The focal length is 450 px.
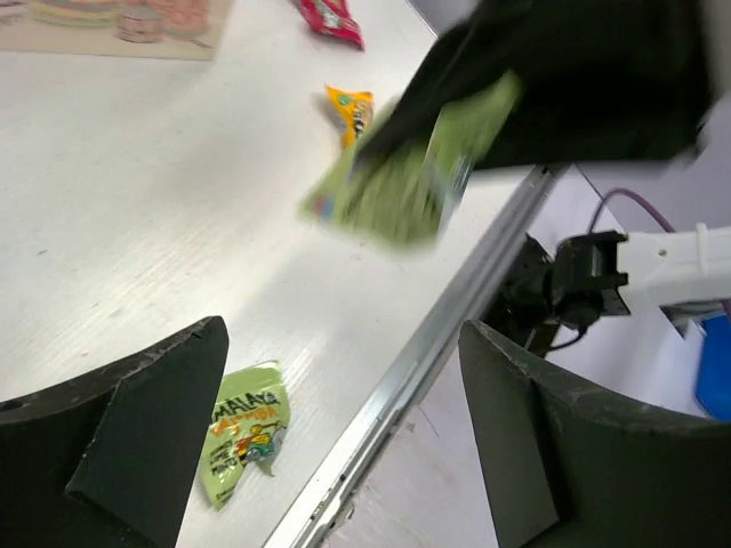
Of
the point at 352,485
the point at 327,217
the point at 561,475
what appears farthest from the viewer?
the point at 352,485

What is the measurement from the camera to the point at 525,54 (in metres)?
0.16

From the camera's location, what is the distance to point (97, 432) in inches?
3.09

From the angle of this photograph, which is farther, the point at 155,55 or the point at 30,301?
the point at 155,55

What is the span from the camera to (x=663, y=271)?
1.291 ft

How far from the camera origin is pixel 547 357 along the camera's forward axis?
57.0 centimetres

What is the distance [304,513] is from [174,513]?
0.30 metres

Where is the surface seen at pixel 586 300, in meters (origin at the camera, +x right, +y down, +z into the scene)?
(0.226, 0.022, 0.439)

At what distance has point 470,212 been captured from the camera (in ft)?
1.85

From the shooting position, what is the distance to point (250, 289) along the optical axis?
399 millimetres

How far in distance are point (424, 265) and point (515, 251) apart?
0.15 meters

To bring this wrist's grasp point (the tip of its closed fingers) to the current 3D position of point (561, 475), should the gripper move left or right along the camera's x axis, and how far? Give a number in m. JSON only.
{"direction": "right", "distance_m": 0.040}

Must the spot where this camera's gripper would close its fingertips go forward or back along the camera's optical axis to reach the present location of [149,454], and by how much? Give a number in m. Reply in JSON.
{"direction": "back", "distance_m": 0.053}

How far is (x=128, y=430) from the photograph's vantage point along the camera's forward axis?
8.9 centimetres

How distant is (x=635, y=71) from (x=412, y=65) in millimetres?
478

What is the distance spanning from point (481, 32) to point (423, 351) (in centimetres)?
35.4

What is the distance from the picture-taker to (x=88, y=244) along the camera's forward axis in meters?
0.34

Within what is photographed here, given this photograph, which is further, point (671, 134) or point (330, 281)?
point (330, 281)

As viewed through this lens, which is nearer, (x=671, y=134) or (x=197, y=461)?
(x=197, y=461)

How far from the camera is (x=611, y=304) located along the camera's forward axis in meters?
0.43

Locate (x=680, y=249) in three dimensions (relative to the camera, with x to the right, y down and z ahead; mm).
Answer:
(285, -25, 391)

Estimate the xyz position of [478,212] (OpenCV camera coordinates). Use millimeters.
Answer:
(154, -83, 571)

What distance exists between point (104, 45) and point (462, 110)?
1.159 ft

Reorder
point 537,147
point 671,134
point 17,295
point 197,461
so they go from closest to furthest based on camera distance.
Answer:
1. point 197,461
2. point 671,134
3. point 537,147
4. point 17,295

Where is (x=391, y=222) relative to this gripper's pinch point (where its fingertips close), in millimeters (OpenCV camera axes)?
(20, -41, 42)

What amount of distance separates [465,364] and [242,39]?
44.8cm

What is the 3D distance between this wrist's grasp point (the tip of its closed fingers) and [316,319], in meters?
0.28
